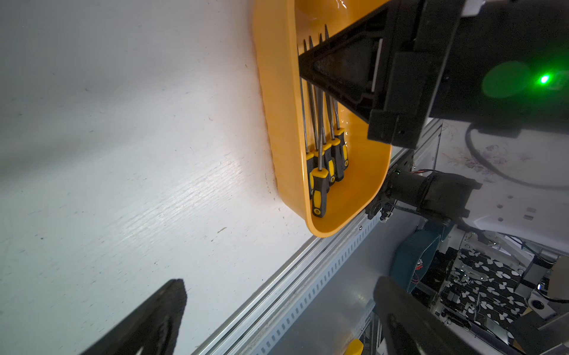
Question: Where along the depth axis is pixel x=291, y=107, counting from the camera?
Answer: 15.5 centimetres.

Question: In the actual world, pixel x=161, y=38 is how far from pixel x=291, y=107?
Answer: 10.0 centimetres.

Question: Which has the larger distance to the camera, pixel x=355, y=79 or pixel x=413, y=16?
Answer: Pixel x=355, y=79.

Question: What depth does the camera see pixel x=161, y=38 at?
Answer: 13.7 centimetres.

Question: What distance is pixel x=137, y=222 from the camera at?
Answer: 15.9 centimetres.

Question: Would pixel x=144, y=278 be more than 36 centimetres from the camera in this shot? (yes/no)
Answer: No.

Question: Please report the distance between the lens and pixel x=365, y=329.
Answer: 68.4 centimetres.

